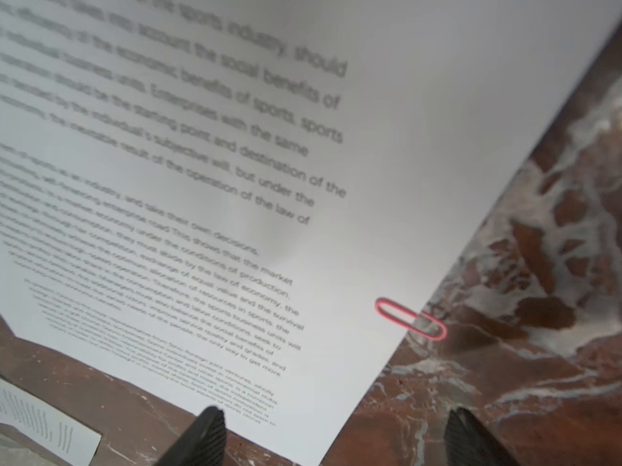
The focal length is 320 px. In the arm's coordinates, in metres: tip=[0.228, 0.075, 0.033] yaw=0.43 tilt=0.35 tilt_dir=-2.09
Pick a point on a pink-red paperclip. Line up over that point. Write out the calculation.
Pink-red paperclip: at (393, 305)
Going straight down, the gripper lands at: (358, 341)
Error right in the image ~ 0.010 m
Error up in the image ~ 0.022 m
Image right, in the arm's axes = (cos(yaw), sin(yaw)) = (cos(0.43), sin(0.43)) = (0.909, 0.417)
Image up, in the arm's axes = (-sin(yaw), cos(yaw)) = (-0.417, 0.909)
Move = error right * image right + error up * image up = 0.010 * (0.909, 0.417) + 0.022 * (-0.417, 0.909) = (0.000, 0.024) m
Target = tip + move = (0.228, 0.075) + (0.000, 0.024) = (0.228, 0.099) m
Distance to move = sqrt(0.000**2 + 0.024**2) = 0.024 m
Already lined up (within 0.02 m)? 0.024 >= 0.02, so no
